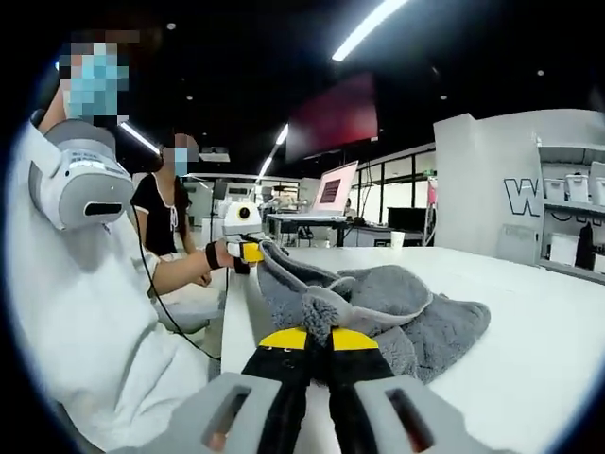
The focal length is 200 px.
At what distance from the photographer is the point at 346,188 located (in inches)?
31.34

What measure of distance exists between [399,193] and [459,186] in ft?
6.60

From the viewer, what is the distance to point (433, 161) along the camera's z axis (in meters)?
3.19

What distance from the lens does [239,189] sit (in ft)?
21.00

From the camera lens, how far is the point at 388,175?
14.578 ft

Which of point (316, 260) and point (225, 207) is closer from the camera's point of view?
point (225, 207)

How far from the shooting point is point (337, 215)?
2.642ft

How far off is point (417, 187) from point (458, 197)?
5.059ft

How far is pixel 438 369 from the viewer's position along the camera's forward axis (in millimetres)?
128

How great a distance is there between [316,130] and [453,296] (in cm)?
87.9

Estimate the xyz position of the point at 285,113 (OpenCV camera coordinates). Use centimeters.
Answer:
(-49.0, -211.6, 292.2)

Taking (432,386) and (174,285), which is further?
(174,285)

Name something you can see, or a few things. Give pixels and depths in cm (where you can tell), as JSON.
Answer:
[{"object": "towel", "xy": [417, 317]}, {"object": "table", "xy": [528, 359]}, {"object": "laptop", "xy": [332, 193], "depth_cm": 90.1}]

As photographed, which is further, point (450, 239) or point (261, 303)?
point (450, 239)

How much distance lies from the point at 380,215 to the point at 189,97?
4675 millimetres

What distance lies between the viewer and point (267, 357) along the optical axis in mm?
72

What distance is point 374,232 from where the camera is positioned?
7.637 ft

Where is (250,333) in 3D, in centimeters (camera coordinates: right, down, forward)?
(-7.1, 10.8, 19.6)
